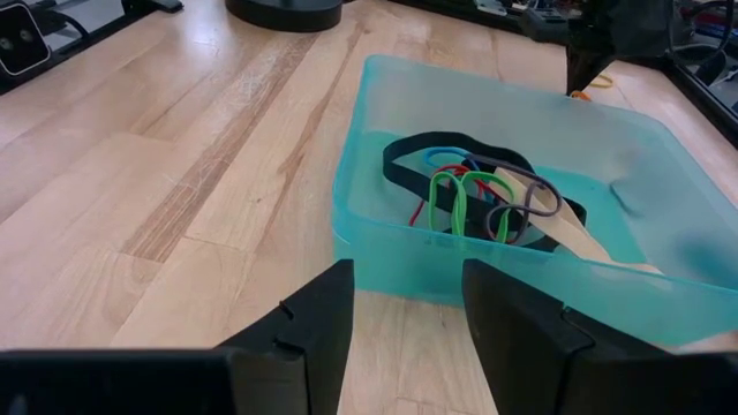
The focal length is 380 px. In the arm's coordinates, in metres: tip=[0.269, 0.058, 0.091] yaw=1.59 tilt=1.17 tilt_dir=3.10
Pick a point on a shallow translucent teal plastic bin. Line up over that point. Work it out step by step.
Shallow translucent teal plastic bin: pixel (597, 148)
Going straight down, the gripper lands at: (360, 401)
Offset right in the image ≈ 0.203 m
Offset up in the image ≈ 0.214 m
Image right, in the arm's axes = (cos(yaw), sin(yaw)) = (cos(1.59), sin(1.59)) = (-0.019, 1.000)
Image up, in the arm's axes = (-sin(yaw), cos(yaw)) = (-1.000, -0.019)
Move = offset right · image right + offset up · image up = 0.203 · (-0.019, 1.000) + 0.214 · (-1.000, -0.019) = (-0.218, 0.199) m
New position = tip + move = (0.269, 0.058) + (-0.218, 0.199) = (0.051, 0.257) m
Distance to move = √((-0.218)² + 0.199²) = 0.295 m
Already lined up (within 0.02 m)? 0.295 ≥ 0.02, so no
